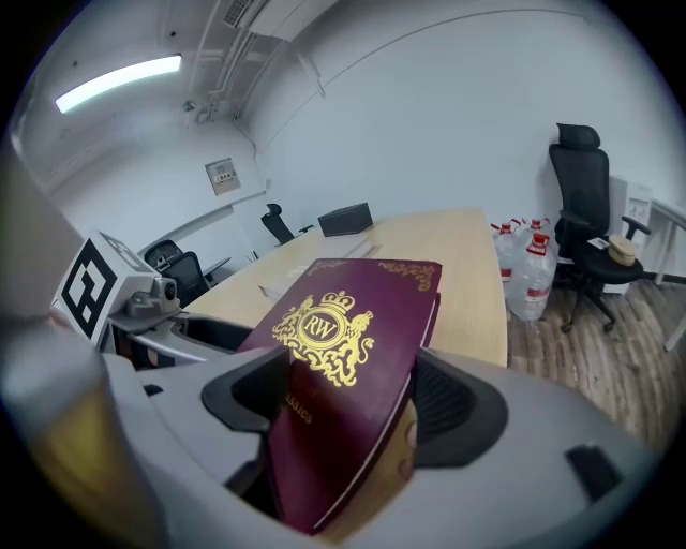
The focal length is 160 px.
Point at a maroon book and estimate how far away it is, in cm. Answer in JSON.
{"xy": [354, 321], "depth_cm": 9.9}
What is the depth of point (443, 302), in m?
0.192
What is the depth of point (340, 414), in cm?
6.4
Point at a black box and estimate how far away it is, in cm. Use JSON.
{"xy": [351, 220], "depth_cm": 60.5}
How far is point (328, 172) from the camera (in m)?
1.714
